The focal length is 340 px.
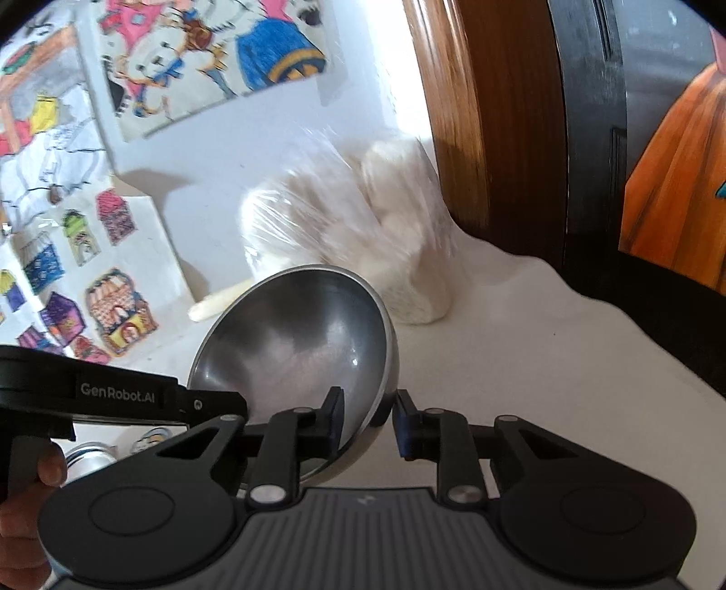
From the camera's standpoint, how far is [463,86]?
11.74 inches

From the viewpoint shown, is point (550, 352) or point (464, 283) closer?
point (550, 352)

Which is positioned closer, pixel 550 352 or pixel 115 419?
pixel 115 419

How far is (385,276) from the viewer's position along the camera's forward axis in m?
0.261

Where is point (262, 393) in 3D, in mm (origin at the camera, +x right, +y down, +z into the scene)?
(-60, 45, 183)

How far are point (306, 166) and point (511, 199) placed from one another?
0.900ft

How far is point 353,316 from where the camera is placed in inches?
7.01

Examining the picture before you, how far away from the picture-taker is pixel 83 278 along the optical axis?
289 millimetres

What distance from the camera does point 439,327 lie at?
29.0 centimetres

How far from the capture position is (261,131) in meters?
0.336

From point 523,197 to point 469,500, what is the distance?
1.481 ft

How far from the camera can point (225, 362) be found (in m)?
0.183

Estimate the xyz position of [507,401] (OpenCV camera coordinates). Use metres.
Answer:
(0.098, 0.060, 0.215)

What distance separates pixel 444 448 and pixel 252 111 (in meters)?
0.391

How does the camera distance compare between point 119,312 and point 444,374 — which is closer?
point 444,374

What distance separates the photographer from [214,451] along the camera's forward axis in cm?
6.7

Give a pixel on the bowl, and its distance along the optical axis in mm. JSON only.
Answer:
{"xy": [295, 345], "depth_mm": 191}

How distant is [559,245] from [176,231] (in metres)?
0.593
